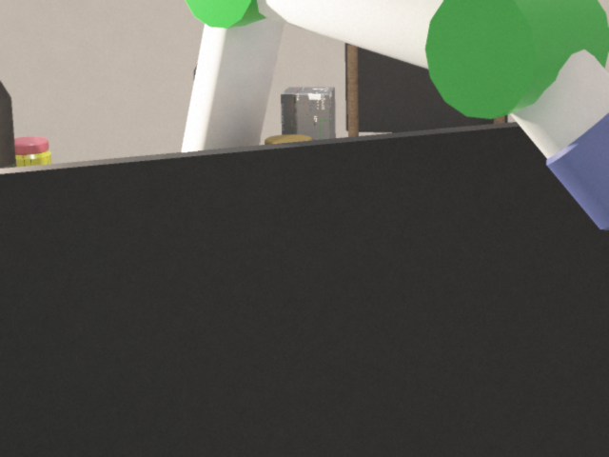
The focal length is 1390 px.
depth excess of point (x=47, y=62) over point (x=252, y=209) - 4.16 metres
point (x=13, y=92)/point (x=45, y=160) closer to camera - point (x=45, y=160)
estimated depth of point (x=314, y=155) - 1.15 metres
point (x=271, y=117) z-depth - 5.15 metres
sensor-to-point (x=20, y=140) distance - 1.93 metres
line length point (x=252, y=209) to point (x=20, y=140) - 0.87 metres
